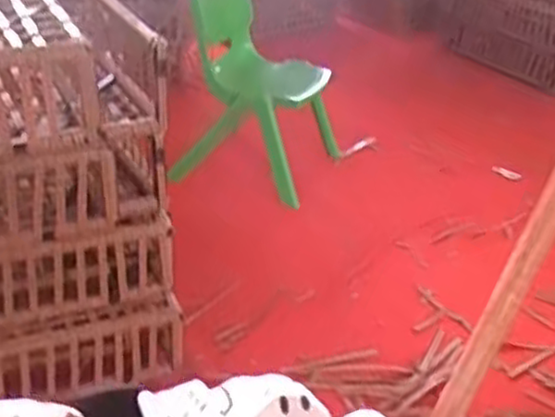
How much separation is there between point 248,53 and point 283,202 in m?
0.48

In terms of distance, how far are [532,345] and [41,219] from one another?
94.9 cm

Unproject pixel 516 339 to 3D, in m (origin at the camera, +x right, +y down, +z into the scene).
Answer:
(0.465, 0.255, 1.443)

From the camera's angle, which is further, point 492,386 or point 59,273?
point 492,386

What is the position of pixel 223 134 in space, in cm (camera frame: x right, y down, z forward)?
(-14.5, -19.8, 197.0)

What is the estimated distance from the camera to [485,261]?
1.69 metres

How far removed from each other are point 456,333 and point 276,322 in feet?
1.17

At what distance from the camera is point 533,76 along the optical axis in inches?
108.36

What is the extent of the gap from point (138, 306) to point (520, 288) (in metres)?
0.99

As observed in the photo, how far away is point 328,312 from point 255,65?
84.6cm

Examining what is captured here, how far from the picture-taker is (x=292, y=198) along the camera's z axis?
1.81m

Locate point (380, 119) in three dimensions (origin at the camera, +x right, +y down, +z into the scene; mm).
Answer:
(338, -291, 2414)

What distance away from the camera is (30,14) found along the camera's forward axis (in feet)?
3.28

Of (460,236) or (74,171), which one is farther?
(460,236)

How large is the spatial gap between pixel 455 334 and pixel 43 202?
84.5cm

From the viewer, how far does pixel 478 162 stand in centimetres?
216.1

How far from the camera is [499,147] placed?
7.406 ft

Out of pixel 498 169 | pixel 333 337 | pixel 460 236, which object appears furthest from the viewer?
pixel 498 169

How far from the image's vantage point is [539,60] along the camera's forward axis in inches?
106.91

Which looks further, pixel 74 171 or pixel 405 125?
pixel 405 125

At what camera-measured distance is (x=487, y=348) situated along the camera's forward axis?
0.30 metres

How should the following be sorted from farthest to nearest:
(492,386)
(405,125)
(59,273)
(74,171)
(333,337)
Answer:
1. (405,125)
2. (333,337)
3. (492,386)
4. (59,273)
5. (74,171)

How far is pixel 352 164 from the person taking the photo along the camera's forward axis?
215.5cm
